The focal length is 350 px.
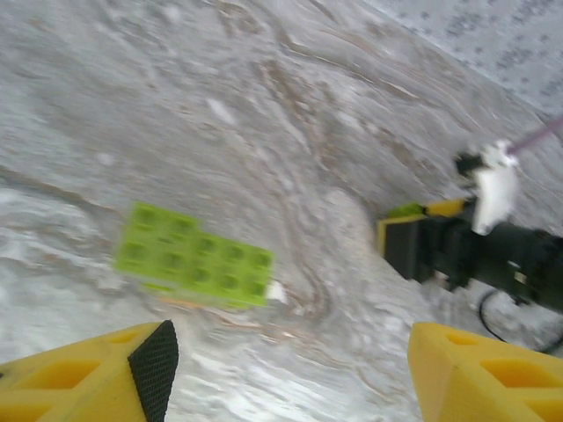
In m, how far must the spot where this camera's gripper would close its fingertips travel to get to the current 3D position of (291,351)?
0.220

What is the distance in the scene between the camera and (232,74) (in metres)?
0.351

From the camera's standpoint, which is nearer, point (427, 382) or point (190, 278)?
point (427, 382)

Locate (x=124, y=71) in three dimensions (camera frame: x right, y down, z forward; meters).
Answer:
(-0.143, -0.124, 0.302)

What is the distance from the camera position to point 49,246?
9.51 inches

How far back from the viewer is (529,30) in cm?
51.0

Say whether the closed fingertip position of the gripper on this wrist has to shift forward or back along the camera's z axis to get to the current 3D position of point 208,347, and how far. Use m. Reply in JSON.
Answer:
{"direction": "forward", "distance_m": 0.175}

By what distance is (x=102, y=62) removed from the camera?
11.65 inches

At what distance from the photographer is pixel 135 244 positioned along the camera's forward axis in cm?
15.0

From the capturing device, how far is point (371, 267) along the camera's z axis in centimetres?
35.7

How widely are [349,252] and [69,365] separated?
0.987 feet

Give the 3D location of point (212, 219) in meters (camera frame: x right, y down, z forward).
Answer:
(-0.063, 0.007, 0.299)

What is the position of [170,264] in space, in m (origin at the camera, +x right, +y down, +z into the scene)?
(-0.051, 0.023, 0.152)

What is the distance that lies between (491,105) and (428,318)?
15.07 inches

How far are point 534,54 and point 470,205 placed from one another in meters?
0.387

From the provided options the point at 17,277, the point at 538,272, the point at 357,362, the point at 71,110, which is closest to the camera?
the point at 17,277

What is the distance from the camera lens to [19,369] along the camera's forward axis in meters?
0.064

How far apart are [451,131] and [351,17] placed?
210 millimetres

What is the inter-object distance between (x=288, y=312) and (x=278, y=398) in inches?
2.71

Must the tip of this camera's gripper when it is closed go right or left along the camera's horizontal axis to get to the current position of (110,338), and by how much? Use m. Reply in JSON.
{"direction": "left", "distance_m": 0.042}

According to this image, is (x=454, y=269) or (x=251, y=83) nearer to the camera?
(x=454, y=269)

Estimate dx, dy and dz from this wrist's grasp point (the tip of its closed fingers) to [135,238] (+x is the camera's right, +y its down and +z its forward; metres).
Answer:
(-0.067, -0.023, 0.058)

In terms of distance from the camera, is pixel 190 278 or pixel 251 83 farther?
pixel 251 83

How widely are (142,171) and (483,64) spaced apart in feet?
1.893

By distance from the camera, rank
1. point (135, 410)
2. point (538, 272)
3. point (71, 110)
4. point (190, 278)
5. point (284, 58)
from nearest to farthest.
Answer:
point (135, 410) < point (190, 278) < point (538, 272) < point (71, 110) < point (284, 58)

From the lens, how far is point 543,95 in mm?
616

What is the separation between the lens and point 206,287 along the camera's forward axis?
0.170 metres
